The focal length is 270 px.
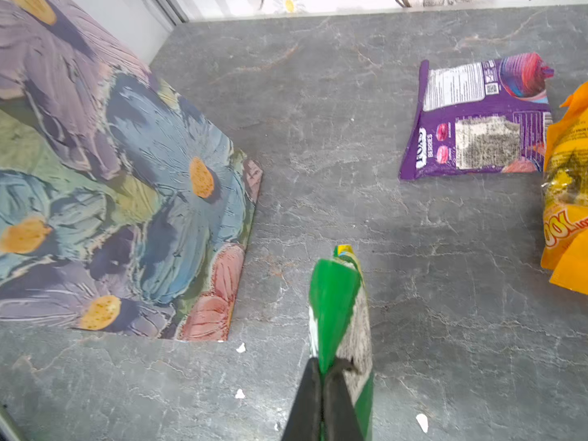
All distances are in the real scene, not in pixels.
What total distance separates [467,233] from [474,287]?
5.1 centimetres

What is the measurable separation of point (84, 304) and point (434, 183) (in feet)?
1.048

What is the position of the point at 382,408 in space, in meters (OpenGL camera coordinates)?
(0.079, -0.156, -0.239)

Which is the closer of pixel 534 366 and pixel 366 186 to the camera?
pixel 534 366

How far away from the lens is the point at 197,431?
0.303 meters

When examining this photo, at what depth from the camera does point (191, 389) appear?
0.322m

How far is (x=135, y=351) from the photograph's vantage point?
1.218 feet

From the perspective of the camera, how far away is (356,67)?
0.403m

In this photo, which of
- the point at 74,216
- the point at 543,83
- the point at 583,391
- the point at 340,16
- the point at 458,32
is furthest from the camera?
the point at 340,16

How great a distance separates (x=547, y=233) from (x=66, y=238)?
33.7cm

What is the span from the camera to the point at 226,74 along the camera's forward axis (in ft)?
1.707

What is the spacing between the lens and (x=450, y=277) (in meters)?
0.254

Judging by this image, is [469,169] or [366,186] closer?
[469,169]

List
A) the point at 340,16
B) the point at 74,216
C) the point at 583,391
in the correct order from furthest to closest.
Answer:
1. the point at 340,16
2. the point at 583,391
3. the point at 74,216

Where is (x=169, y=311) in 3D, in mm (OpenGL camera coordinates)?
(-105, -73, -251)

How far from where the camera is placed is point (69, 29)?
0.169 meters

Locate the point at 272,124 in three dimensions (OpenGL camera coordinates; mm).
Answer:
(-29, 137, -425)

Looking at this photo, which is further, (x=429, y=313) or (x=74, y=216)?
(x=429, y=313)

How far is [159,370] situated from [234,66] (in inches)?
18.47

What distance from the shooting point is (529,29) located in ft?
1.027

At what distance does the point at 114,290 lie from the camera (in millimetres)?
204

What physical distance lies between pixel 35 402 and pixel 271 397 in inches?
13.56

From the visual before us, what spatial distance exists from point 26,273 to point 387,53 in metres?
0.440
